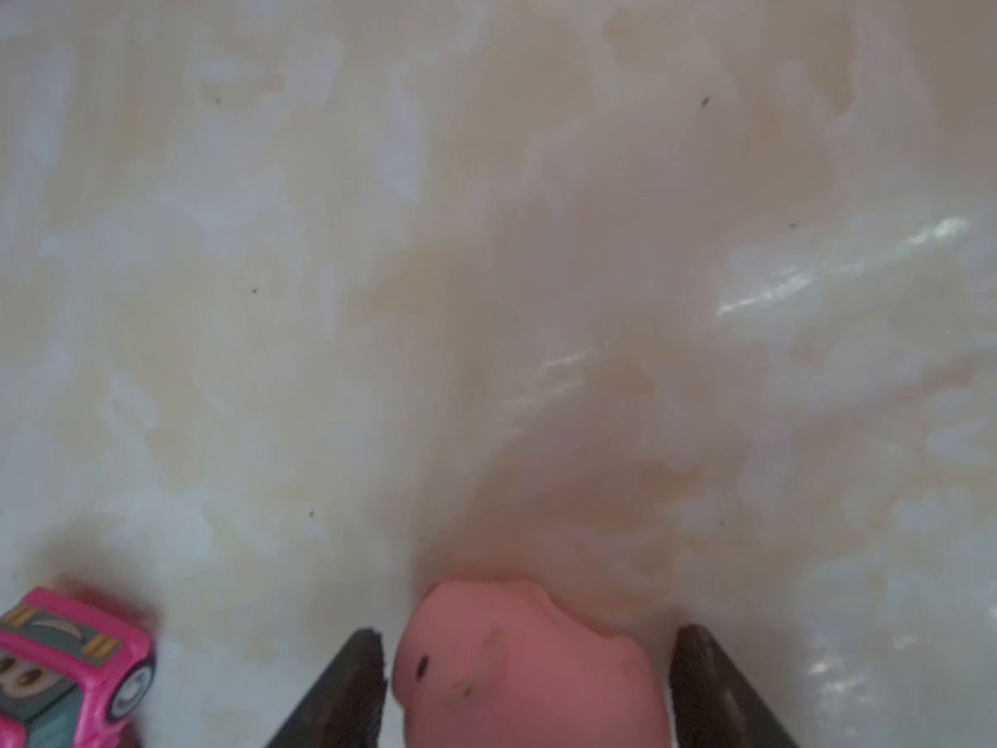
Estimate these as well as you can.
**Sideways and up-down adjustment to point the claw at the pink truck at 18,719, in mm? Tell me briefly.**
Shift it 89 millimetres left and 14 millimetres down.

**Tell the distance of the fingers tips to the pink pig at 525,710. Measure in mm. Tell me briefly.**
Roughly 17 millimetres.

